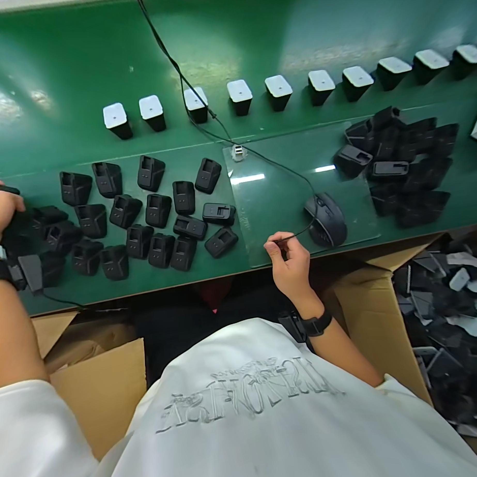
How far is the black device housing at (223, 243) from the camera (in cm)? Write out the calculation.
Edges: (209, 253), (233, 231)
True size ≈ 6.9 cm
Size in the image = √((233 - 209)² + (253 - 231)²) = 33 px
Focal length ≈ 200 px
Depth = focal length · true size / size in the image = 200 · 6.9 / 33 = 41.8 cm
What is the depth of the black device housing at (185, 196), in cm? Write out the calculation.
Edges: (183, 180), (185, 215)
True size ≈ 7.3 cm
Size in the image = √((185 - 183)² + (215 - 180)²) = 35 px
Depth = focal length · true size / size in the image = 200 · 7.3 / 35 = 41.7 cm
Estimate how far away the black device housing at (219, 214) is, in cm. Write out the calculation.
Edges: (202, 211), (234, 216)
True size ≈ 6.9 cm
Size in the image = √((234 - 202)² + (216 - 211)²) = 32 px
Depth = focal length · true size / size in the image = 200 · 6.9 / 32 = 43.1 cm
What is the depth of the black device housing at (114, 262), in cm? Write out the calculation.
Edges: (116, 245), (115, 281)
True size ≈ 7.4 cm
Size in the image = √((116 - 115)² + (281 - 245)²) = 36 px
Depth = focal length · true size / size in the image = 200 · 7.4 / 36 = 41.1 cm
